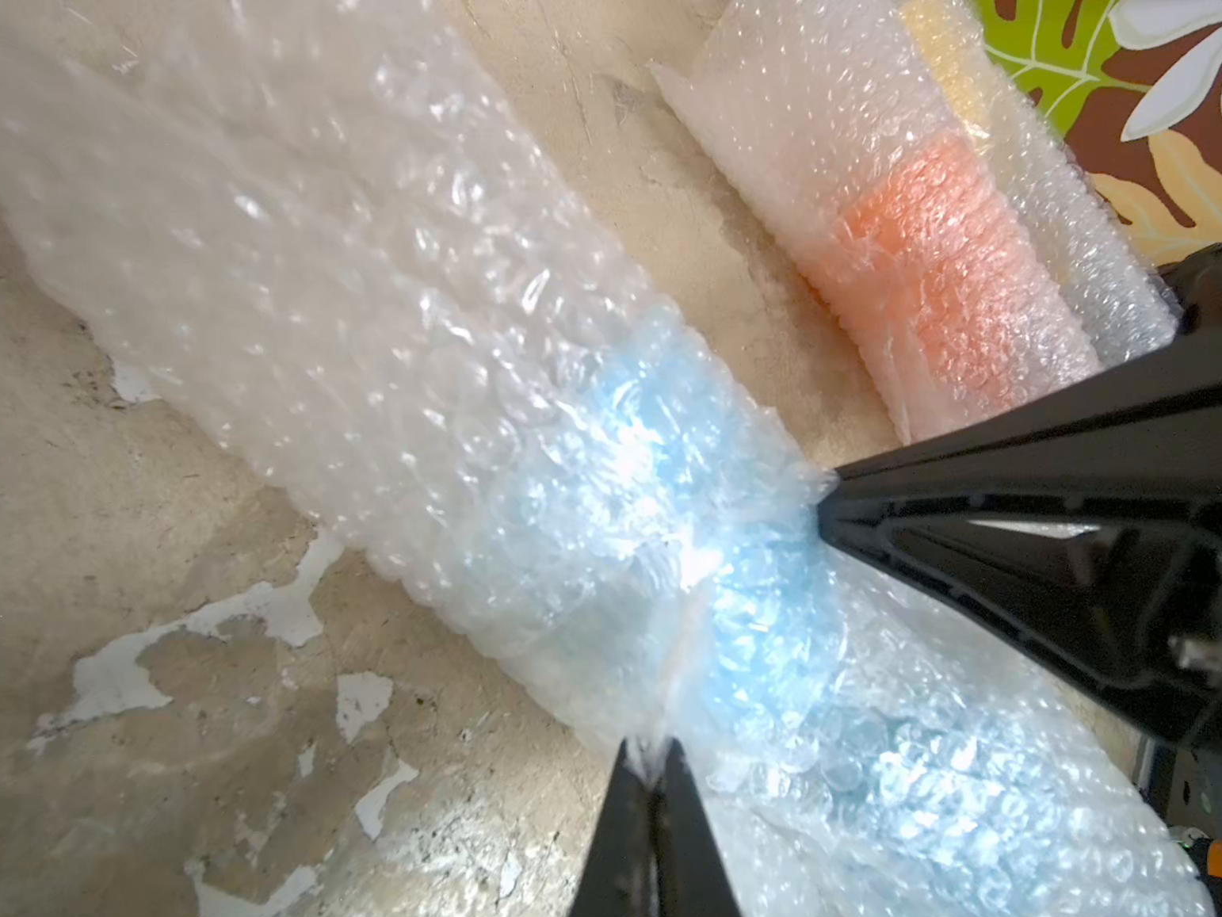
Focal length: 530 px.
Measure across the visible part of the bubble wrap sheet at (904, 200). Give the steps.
Physical span ≈ 15.4 cm
Endpoints: (803, 271), (1032, 113)
Span in the image = sqrt((1032 - 803)^2 + (271 - 113)^2) = 278 px
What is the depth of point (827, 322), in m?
0.298
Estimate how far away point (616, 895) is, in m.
0.063
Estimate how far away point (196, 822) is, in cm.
11.6
